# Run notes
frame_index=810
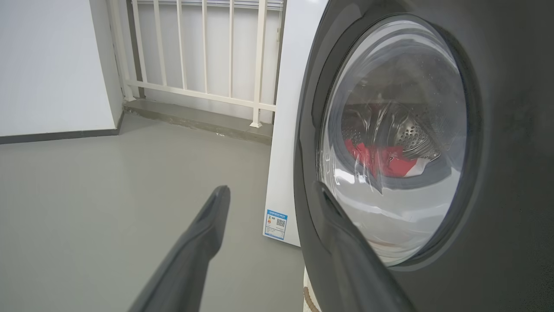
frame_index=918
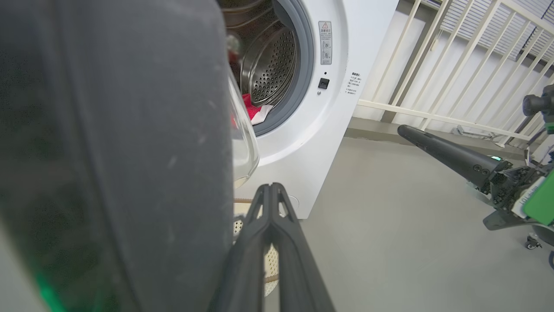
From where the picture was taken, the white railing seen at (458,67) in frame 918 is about 42.9 inches away.
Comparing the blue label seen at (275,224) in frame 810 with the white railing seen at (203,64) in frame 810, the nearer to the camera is the blue label.
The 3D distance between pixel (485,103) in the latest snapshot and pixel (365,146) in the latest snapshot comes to 33.1 inches.
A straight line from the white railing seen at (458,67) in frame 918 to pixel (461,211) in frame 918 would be 29.5 inches long.
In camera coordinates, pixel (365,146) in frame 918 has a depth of 49.6 inches.
